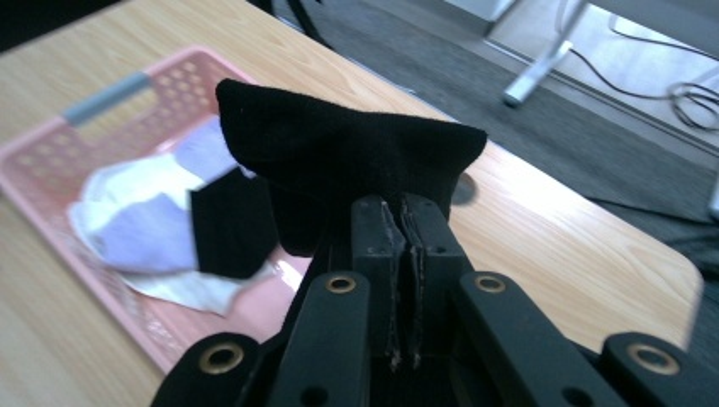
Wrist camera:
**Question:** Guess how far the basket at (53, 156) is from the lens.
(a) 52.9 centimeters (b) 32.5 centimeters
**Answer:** b

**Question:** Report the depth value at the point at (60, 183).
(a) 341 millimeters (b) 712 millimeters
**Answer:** a

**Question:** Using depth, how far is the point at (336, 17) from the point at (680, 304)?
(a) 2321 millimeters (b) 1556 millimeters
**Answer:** b

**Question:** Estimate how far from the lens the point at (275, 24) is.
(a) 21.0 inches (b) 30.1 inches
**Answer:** a

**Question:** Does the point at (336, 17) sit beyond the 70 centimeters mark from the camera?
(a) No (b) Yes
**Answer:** b

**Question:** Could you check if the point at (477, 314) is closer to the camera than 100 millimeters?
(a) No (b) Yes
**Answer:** b

